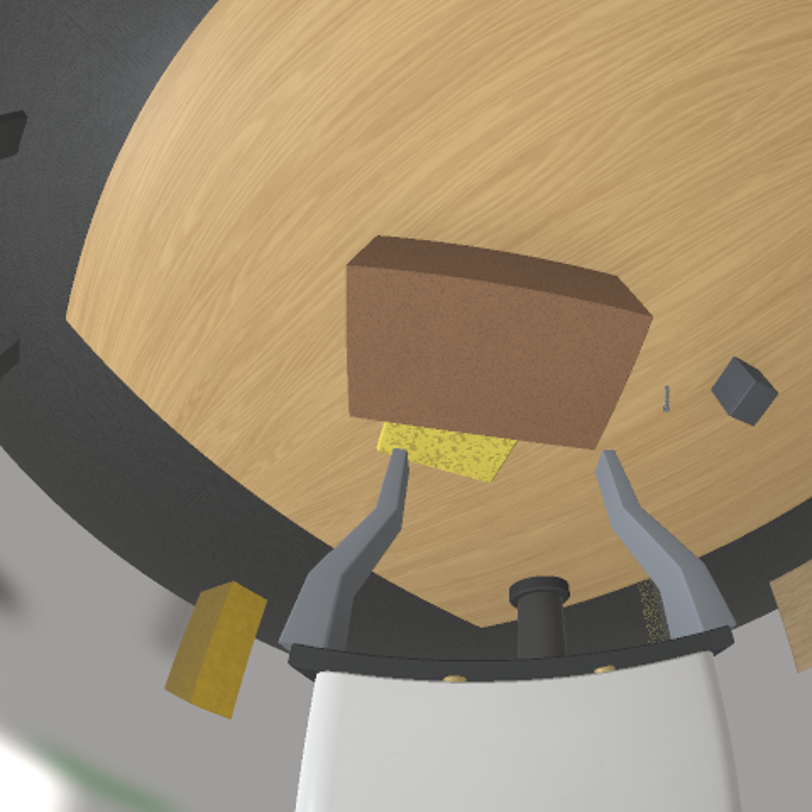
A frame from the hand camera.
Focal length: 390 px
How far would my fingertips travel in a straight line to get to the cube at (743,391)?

24.0 centimeters.

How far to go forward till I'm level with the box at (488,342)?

8.4 centimeters.

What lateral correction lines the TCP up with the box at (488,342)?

Left 0.3 centimeters.

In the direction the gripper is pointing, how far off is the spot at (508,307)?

8.3 centimeters.

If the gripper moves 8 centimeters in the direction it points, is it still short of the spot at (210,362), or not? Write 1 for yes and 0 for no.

1

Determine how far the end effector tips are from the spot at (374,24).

25.5 centimeters.

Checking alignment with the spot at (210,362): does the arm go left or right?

Left.

